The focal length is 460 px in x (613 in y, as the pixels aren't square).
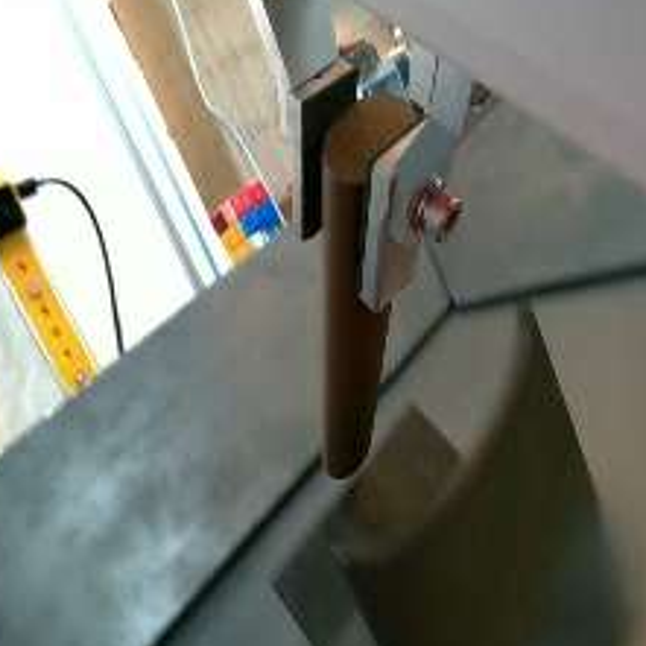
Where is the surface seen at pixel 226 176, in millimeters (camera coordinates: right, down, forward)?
(-627, -712, 2991)

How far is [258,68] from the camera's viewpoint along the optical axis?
3.205 m

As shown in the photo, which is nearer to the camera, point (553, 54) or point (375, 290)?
point (553, 54)

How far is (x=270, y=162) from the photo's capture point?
3.151m

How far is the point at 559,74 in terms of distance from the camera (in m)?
0.064

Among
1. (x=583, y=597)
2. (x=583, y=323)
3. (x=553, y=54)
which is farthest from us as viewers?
(x=583, y=323)

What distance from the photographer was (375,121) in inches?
5.10

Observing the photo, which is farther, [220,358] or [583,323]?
[220,358]

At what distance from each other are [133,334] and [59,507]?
21.4cm

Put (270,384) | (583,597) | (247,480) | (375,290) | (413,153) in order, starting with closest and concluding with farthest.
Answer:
(413,153) < (375,290) < (583,597) < (247,480) < (270,384)

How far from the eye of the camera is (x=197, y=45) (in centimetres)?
298.3

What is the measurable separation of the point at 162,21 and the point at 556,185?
3.067 metres

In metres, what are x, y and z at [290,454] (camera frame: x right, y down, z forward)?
(-0.028, 0.085, 0.393)

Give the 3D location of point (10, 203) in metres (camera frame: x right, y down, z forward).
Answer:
(-0.302, -0.087, 0.440)

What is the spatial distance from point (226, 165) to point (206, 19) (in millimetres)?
750

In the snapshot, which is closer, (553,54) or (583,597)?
(553,54)

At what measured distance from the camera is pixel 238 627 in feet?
0.950

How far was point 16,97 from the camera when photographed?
0.518 m

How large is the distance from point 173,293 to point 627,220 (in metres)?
0.474

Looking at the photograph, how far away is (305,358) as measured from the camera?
449mm

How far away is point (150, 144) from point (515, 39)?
0.553 meters

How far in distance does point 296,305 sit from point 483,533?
337mm

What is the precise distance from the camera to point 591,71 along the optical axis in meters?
0.061
